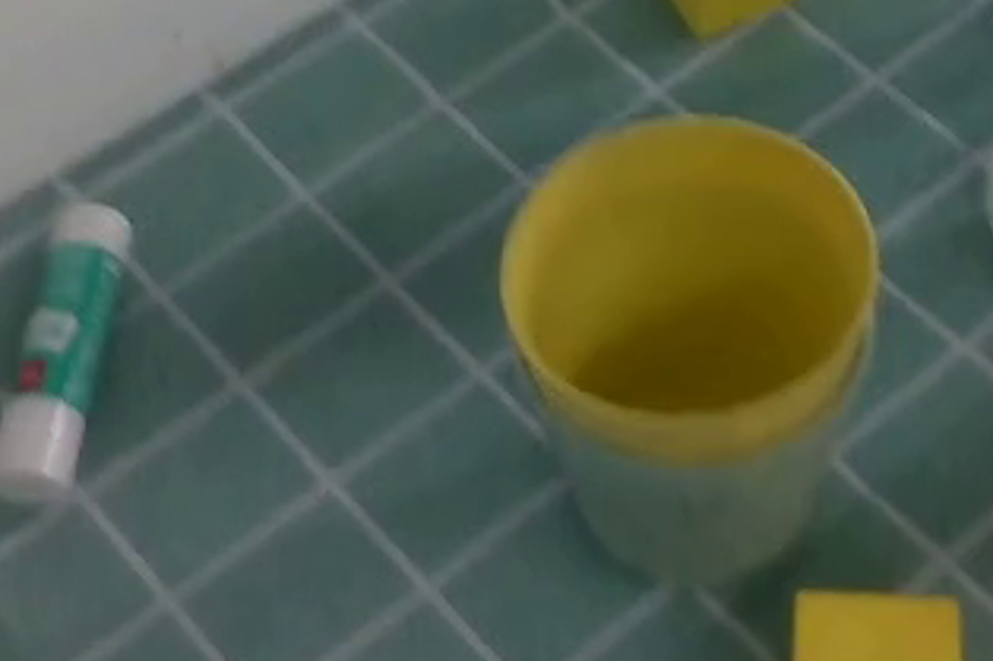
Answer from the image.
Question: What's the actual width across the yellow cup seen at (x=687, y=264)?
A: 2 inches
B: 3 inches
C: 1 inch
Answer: B

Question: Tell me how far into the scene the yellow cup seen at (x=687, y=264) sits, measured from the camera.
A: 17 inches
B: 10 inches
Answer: A

